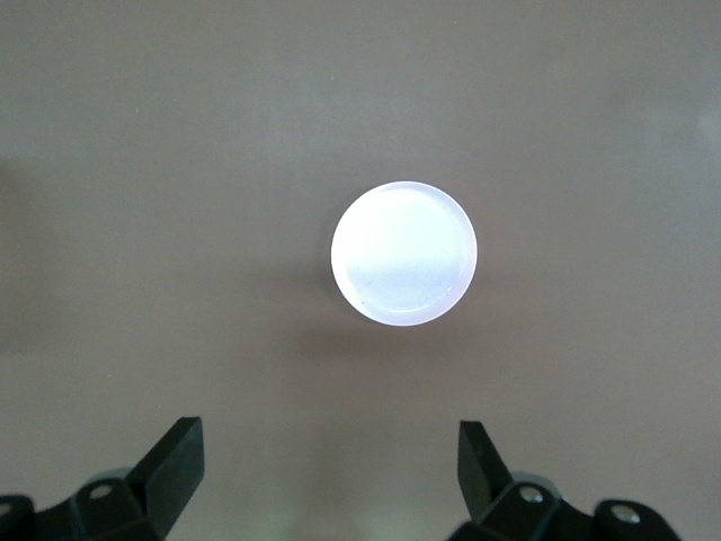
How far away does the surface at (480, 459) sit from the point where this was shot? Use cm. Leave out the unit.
12.2

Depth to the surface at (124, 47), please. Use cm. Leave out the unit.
51.6

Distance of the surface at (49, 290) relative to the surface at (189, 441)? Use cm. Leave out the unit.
55.8

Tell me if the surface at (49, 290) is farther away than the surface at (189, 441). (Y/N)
Y

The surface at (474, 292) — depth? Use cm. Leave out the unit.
58.4

